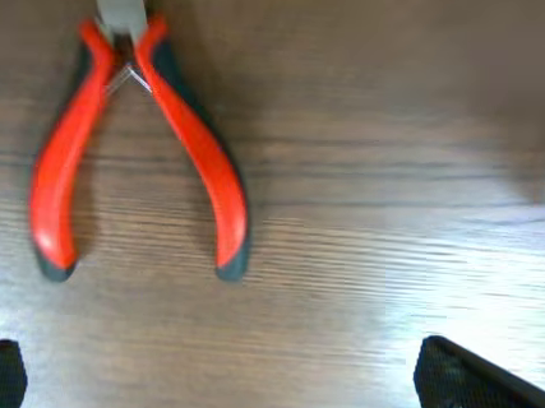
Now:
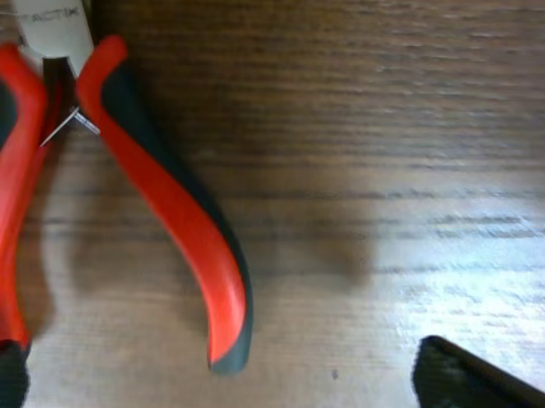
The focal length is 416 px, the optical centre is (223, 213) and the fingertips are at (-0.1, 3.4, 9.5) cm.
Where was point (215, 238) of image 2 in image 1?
[228, 172]
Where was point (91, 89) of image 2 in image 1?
[145, 55]
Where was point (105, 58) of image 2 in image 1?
[156, 32]
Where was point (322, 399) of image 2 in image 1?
[304, 317]
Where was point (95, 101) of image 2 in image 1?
[148, 64]
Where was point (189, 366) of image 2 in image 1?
[201, 283]
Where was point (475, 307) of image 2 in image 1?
[424, 238]
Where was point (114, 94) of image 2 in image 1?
[162, 60]
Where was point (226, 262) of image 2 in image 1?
[235, 191]
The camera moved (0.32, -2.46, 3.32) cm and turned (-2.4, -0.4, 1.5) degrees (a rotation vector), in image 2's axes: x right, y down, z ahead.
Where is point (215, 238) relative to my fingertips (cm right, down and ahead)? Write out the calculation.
Match in image 1: (228, 172)
Lens distortion: small
Corrected for the turn = (228, 172) rotated by (2.4, 0.4, -1.5) degrees = (230, 154)
Disparity in y = 154 − 238 = -84 px
Pixels from centre = 154 − 213 = -59 px
Depth = (focal length × move down − pixels from centre × move ahead) ÷ disparity = (416 × (-2.46) − (-59) × 3.32) ÷ (-84) = (-1023.36 − (-195.88)) ÷ (-84) = -827.48 ÷ (-84) = 9.9 cm
Right of the camera = (x − centre x) × depth ÷ focal length = (215 − 223) × 9.9 ÷ 416 = -0.2 cm
Down from the camera = (y − centre y) × depth ÷ focal length = (238 − 213) × 9.9 ÷ 416 = 0.6 cm
Offset = (right, down, depth) − fingertips = (-0.2, 0.6, 9.9) − (-0.1, 3.4, 9.5) = (-0.1, -2.8, 0.4) cm
Between the fingers? no
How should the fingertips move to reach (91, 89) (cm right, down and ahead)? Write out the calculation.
Match in image 1: (145, 55)
Lens distortion: small
Corrected for the turn = (145, 55) rotated by (2.4, 0.4, -1.5) degrees = (142, 37)
Disparity in y = 37 − 89 = -52 px
Pixels from centre = 37 − 213 = -176 px
Depth = (focal length × move down − pixels from centre × move ahead) ÷ disparity = (416 × (-2.46) − (-176) × 3.32) ÷ (-52) = (-1023.36 − (-584.32)) ÷ (-52) = -439.04 ÷ (-52) = 8.4 cm
Right of the camera = (x − centre x) × depth ÷ focal length = (91 − 223) × 8.4 ÷ 416 = -2.7 cm
Down from the camera = (y − centre y) × depth ÷ focal length = (89 − 213) × 8.4 ÷ 416 = -2.5 cm
Offset = (right, down, depth) − fingertips = (-2.7, -2.5, 8.4) − (-0.1, 3.4, 9.5) = (-2.6, -5.9, -1.1) cm
Between the fingers? no
